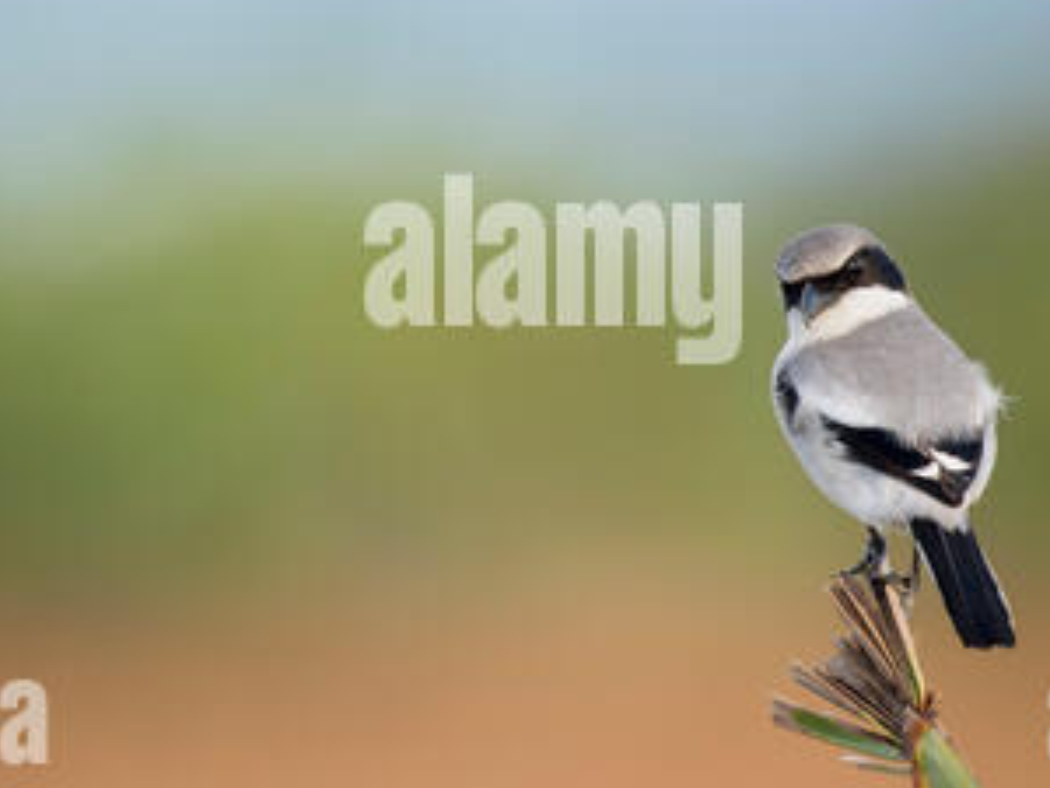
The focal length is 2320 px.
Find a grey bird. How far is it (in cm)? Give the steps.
Pixel: (890, 418)
Edge pixels: (806, 232), (992, 646)
Size in pixels = √((992 - 806)² + (646 - 232)²) = 454 px
Actual size ≈ 18.0 cm
Depth = focal length · actual size / size in pixels = 2320 · 18.0 / 454 = 92.0 cm
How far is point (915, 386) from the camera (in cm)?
92.0
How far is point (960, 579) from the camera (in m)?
0.85
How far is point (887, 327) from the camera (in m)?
0.94
